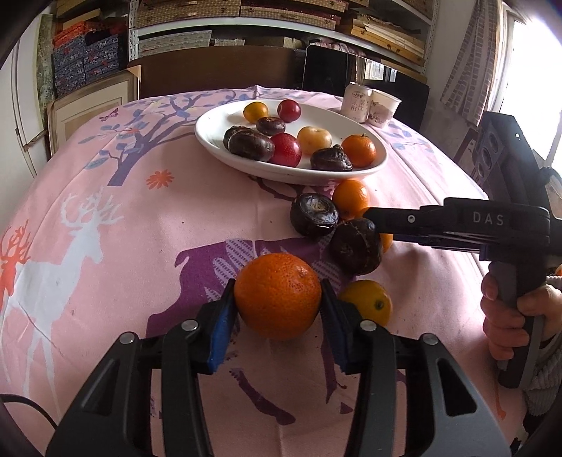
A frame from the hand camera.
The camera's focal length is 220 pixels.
If the picture loses rows of pixels from its bottom, does the dark fruit at 315,216 outlast the large orange at 278,292?
Yes.
Would the large orange at 278,292 lead if the smaller orange at 350,197 and the large orange at 278,292 got reeled in toward the camera together?
Yes.
Ranking the objects by how close they appear to the image's bottom edge, closest first, does the smaller orange at 350,197 rank above the large orange at 278,292?
No.
